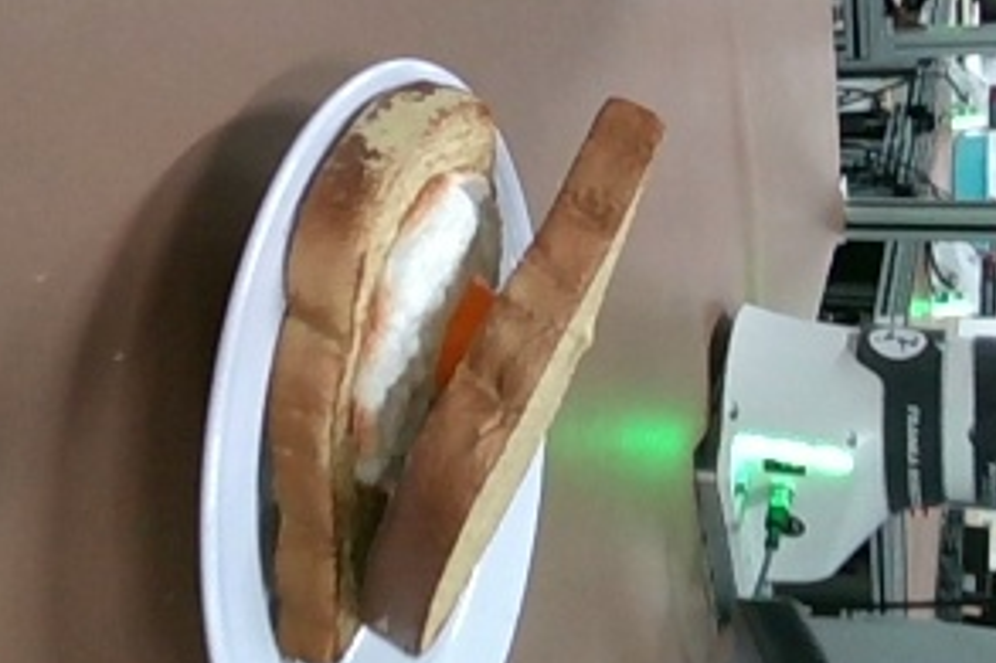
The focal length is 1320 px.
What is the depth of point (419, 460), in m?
0.32
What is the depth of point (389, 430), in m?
0.34
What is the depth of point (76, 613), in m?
0.29
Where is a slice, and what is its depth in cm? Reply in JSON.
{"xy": [491, 419], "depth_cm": 31.7}
